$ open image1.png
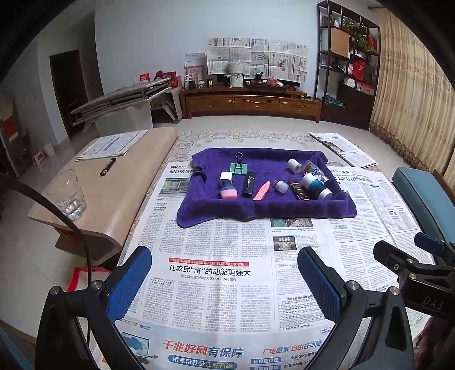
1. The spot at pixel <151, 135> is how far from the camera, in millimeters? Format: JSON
{"result_mm": 568}
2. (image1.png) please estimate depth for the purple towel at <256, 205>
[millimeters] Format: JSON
{"result_mm": 320}
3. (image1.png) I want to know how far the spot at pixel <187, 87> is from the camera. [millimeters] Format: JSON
{"result_mm": 1895}
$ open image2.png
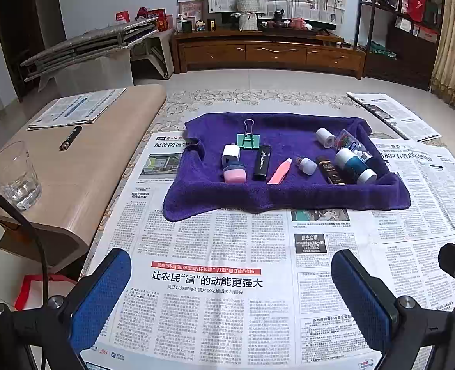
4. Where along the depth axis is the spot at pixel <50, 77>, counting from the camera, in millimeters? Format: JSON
{"result_mm": 1186}
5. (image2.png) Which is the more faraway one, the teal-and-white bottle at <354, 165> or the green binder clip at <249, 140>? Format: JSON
{"result": "green binder clip"}
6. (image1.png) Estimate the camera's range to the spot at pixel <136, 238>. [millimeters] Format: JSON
{"result_mm": 307}
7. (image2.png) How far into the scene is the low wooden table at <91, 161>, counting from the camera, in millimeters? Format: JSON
{"result_mm": 372}
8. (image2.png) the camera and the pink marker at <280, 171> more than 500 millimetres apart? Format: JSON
{"result": false}
